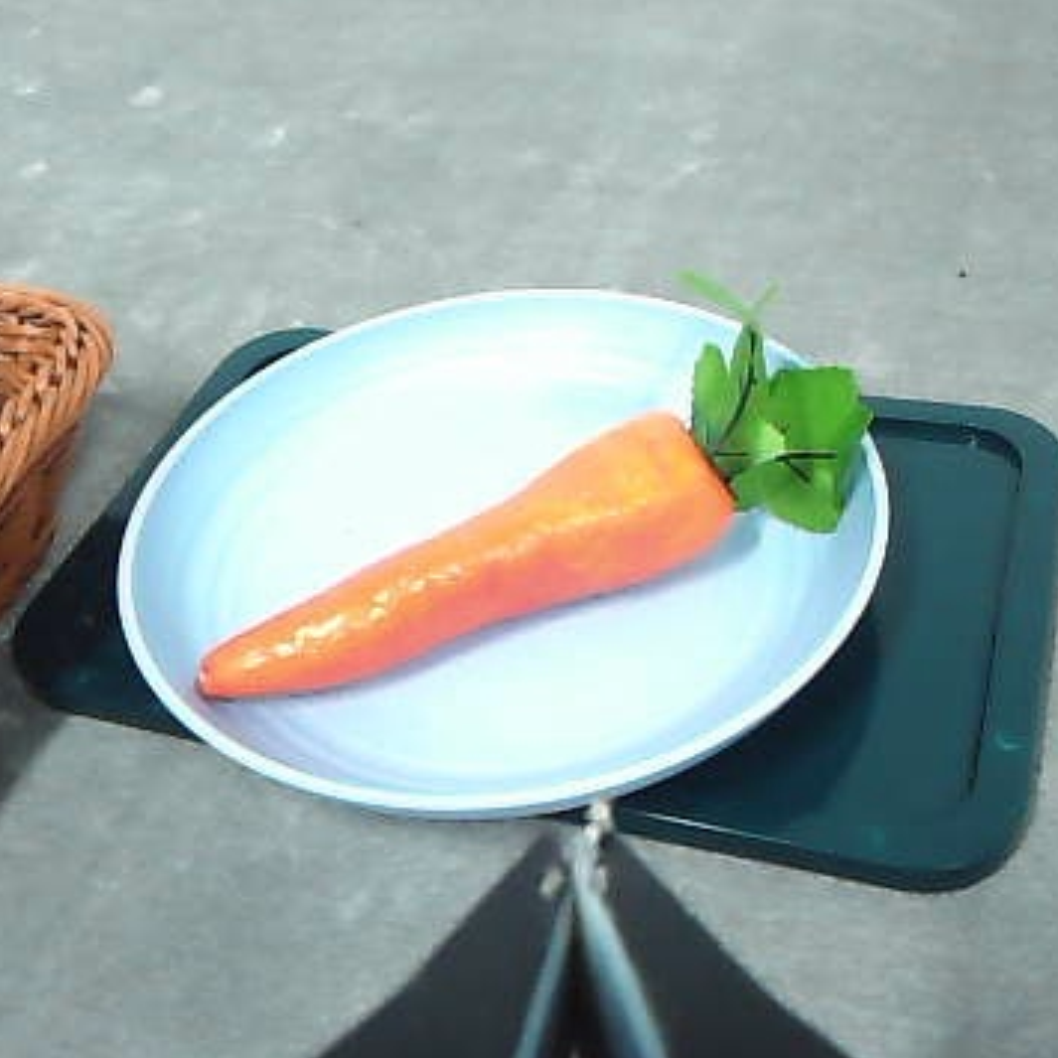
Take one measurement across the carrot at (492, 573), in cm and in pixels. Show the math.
True size ≈ 12.8 cm
Opposite edges: (247, 696), (708, 465)
Size in the image = √((708 − 247)² + (696 − 465)²) = 516 px
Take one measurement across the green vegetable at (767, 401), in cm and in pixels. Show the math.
True size ≈ 4.3 cm
Opposite edges: (694, 406), (860, 396)
Size in the image = √((860 − 694)² + (406 − 396)²) = 166 px
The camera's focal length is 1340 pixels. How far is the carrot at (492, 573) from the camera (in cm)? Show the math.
Distance = focal length × true size / size in the image = 1340 × 12.8 / 516 = 33.2 cm
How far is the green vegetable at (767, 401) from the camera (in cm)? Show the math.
Distance = focal length × true size / size in the image = 1340 × 4.3 / 166 = 34.7 cm
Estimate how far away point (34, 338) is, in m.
0.380
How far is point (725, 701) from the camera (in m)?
0.321
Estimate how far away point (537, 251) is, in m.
0.497
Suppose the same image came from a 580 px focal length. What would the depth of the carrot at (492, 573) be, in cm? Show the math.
Distance = focal length × true size / size in the image = 580 × 12.8 / 516 = 14.4 cm
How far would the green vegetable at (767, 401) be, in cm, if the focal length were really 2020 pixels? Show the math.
Distance = focal length × true size / size in the image = 2020 × 4.3 / 166 = 52.3 cm
